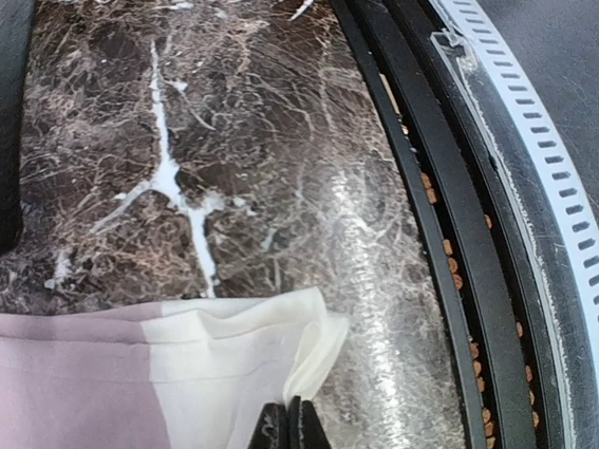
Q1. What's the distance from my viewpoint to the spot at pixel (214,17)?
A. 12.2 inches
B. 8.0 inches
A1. B. 8.0 inches

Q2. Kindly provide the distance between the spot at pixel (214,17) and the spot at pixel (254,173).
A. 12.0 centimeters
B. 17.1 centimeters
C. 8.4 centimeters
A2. A. 12.0 centimeters

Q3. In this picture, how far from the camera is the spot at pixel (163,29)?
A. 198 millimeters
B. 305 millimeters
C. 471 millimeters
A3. A. 198 millimeters

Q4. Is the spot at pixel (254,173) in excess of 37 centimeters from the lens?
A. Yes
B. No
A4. B. No

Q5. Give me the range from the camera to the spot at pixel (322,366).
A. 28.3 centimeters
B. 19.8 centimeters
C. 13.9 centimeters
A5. C. 13.9 centimeters

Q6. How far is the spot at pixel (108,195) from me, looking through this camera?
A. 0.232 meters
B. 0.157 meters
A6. B. 0.157 meters

